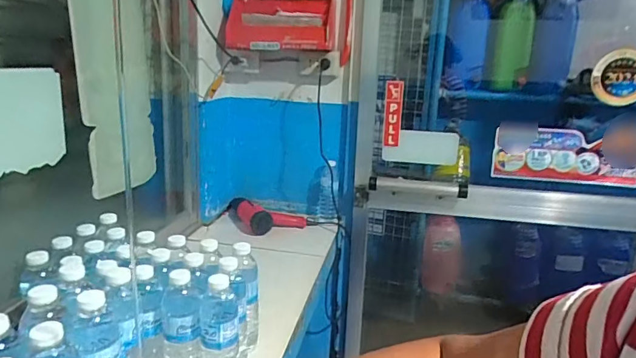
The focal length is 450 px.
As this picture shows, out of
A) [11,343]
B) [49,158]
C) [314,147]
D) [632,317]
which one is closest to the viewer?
[632,317]

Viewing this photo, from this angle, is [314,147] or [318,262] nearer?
[318,262]

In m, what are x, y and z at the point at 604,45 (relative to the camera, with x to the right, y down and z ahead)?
(1.295, -0.603, 2.040)

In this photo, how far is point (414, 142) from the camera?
1.327 meters

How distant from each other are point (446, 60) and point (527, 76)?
0.437 m

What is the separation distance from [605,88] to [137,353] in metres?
1.285

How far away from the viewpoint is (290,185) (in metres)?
1.500

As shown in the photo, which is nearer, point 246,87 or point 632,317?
point 632,317

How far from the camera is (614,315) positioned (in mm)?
252

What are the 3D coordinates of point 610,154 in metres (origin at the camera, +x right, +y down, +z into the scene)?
(0.825, -0.069, 1.273)

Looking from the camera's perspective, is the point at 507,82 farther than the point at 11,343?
Yes

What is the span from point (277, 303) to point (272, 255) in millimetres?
144

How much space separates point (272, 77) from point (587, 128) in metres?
1.521

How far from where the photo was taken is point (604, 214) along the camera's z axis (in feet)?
4.368

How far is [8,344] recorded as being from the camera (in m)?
0.505

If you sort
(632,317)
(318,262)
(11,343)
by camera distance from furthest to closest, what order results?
(318,262), (11,343), (632,317)

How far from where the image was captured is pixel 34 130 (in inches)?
30.50

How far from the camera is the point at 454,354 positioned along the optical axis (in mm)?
366

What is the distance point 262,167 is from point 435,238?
1.215 m

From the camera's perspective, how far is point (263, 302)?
1.281 metres

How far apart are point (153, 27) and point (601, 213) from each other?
140.2cm

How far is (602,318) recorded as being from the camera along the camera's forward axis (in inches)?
10.22

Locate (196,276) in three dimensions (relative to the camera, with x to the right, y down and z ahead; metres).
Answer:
(-0.202, 0.163, 0.751)
